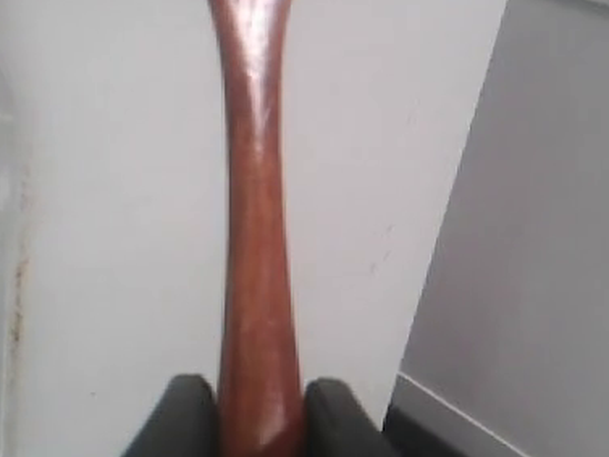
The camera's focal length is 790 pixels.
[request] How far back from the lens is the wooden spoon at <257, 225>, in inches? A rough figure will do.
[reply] 4 in
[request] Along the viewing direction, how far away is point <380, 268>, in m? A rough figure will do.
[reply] 0.50 m
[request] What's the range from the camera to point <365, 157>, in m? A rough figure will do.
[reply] 0.44 m
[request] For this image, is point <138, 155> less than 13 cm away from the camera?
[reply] no
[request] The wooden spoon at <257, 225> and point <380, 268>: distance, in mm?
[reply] 397 mm
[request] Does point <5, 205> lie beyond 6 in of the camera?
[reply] yes
